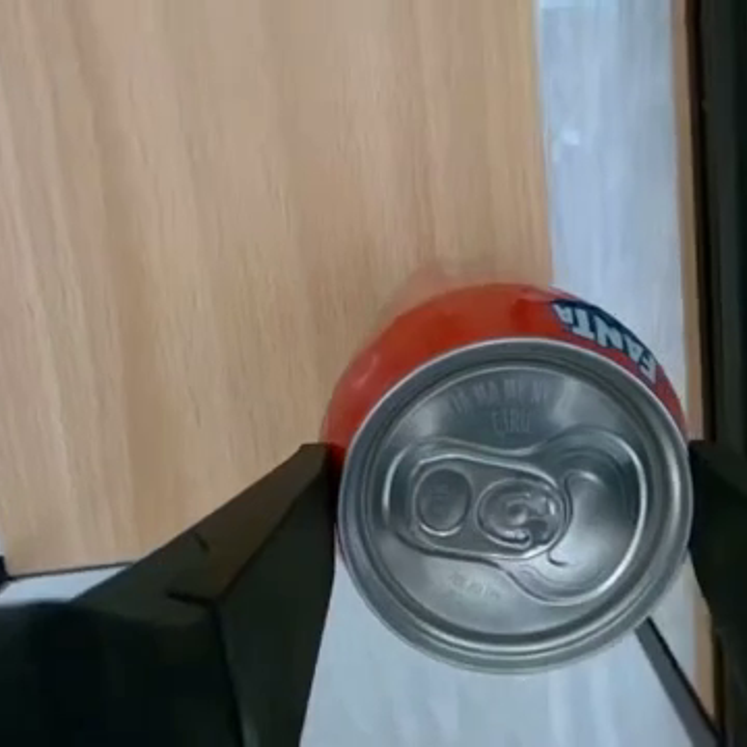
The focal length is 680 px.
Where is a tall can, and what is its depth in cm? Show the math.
Pixel: (505, 418)
Edges: (483, 285), (537, 669)
Apparent size = √((537 - 483)² + (669 - 285)²) = 388 px
True size ≈ 6.1 cm
Depth = focal length × true size / apparent size = 680 × 6.1 / 388 = 10.7 cm
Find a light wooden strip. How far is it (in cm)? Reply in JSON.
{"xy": [191, 167], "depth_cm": 20.5}
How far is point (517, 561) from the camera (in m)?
0.103
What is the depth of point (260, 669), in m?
0.070
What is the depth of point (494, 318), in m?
0.100
